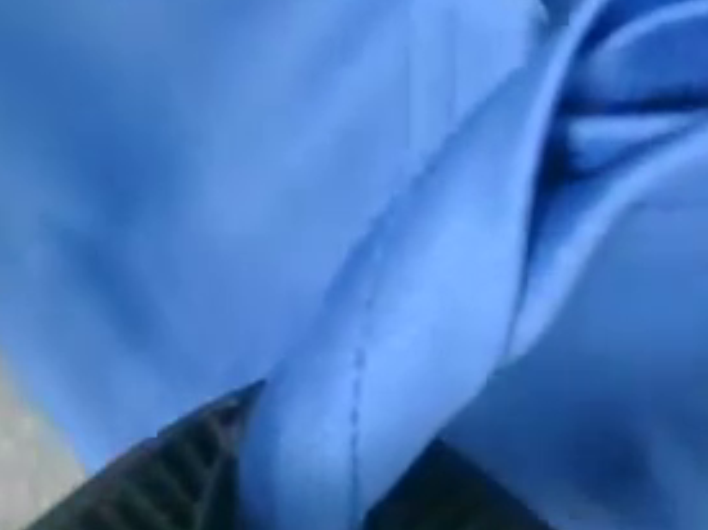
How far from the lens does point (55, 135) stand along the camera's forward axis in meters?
0.172

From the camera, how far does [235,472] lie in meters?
0.120

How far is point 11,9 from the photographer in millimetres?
165

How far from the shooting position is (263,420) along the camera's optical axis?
0.119 metres

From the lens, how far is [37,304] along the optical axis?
18.2cm

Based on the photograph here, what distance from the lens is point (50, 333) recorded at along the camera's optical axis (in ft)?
0.601

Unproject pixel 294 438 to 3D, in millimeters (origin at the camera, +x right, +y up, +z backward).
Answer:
(-6, -17, -114)

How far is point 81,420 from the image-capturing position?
18.8 cm

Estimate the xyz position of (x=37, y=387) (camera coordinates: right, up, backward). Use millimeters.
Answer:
(-51, -20, -190)

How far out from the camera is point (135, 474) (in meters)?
0.113

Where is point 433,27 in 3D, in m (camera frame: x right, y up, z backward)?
(0.011, 0.034, -0.166)

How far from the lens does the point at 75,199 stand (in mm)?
176
